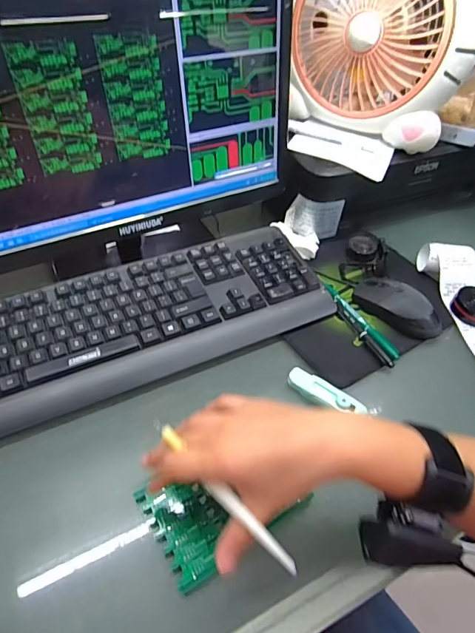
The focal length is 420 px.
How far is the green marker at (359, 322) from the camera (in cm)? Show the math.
Opposite edges: (324, 285), (399, 358)
Real size parallel to the image plane ≈ 13.0 cm
Apparent size = √((399 - 324)² + (358 - 285)²) = 105 px
Distance = focal length × real size / apparent size = 420 × 13.0 / 105 = 52.0 cm
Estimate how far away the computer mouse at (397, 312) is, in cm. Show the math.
Opposite edges: (357, 283), (441, 333)
Real size parallel to the image plane ≈ 12.2 cm
Apparent size = √((441 - 357)² + (333 - 283)²) = 98 px
Distance = focal length × real size / apparent size = 420 × 12.2 / 98 = 52.3 cm
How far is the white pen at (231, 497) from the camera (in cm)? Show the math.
Opposite edges: (161, 430), (296, 571)
Real size parallel to the image plane ≈ 14.3 cm
Apparent size = √((296 - 161)² + (571 - 430)²) = 195 px
Distance = focal length × real size / apparent size = 420 × 14.3 / 195 = 30.8 cm
